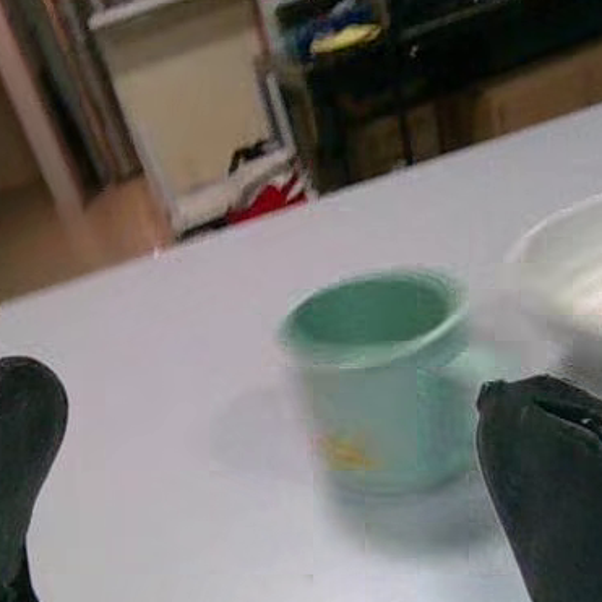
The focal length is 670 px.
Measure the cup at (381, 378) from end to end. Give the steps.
Actual size ≈ 10.8 cm
Opposite edges: (366, 275), (398, 493)
Apparent size = √((398 − 366)² + (493 − 275)²) = 220 px
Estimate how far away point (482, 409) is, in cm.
10.1
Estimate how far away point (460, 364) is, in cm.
33.7
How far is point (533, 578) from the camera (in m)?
0.09
